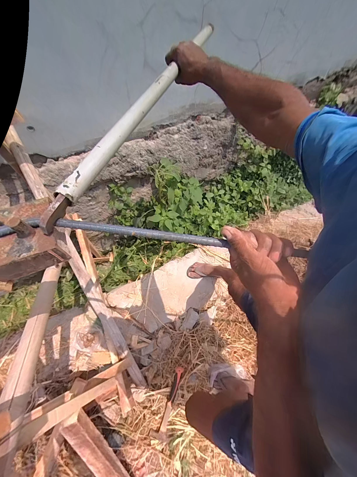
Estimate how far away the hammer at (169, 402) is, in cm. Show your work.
Edge pixels: (177, 367), (159, 441)
Actual size across the line of sight ≈ 39.5 cm
Size in pixels = √((177 - 159)² + (441 - 367)²) = 76 px
Focal length ≈ 190 px
Distance = focal length × actual size / size in pixels = 190 × 39.5 / 76 = 98.8 cm
